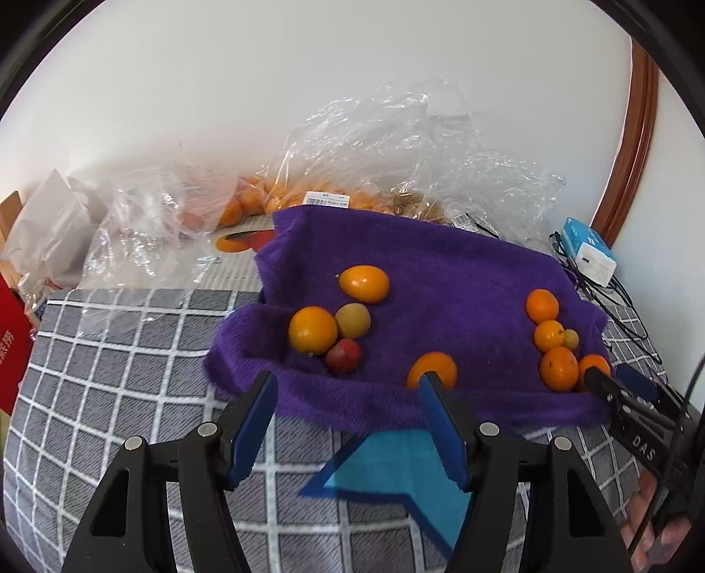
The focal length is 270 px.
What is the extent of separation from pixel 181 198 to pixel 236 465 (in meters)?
0.284

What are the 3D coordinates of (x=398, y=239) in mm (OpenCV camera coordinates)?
(54, -72, 285)

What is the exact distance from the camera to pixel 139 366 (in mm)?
163

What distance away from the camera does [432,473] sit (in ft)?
0.465

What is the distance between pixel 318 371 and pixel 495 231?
0.288 meters

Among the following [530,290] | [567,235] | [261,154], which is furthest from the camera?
[567,235]

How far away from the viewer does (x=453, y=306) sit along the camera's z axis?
23.9 centimetres

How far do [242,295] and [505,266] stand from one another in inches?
11.45

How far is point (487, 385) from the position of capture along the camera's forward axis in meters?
0.183

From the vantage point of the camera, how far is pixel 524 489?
0.128 meters

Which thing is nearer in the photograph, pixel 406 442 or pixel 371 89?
pixel 406 442

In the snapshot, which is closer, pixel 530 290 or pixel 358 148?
pixel 530 290

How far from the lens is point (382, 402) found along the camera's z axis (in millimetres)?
141

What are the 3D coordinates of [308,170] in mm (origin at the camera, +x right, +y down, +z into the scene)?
(-51, -174, 315)

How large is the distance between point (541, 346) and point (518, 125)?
1.221 feet

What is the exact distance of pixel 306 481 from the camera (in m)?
0.133

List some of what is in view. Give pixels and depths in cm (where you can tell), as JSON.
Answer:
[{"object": "red box", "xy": [11, 344]}, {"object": "lone orange", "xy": [430, 365]}, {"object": "small red fruit", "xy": [344, 356], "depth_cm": 17.5}, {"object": "yellow-green fruit", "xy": [354, 321], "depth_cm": 19.2}, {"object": "purple towel", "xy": [441, 265], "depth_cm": 28.5}]

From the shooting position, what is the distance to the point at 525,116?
0.296 metres
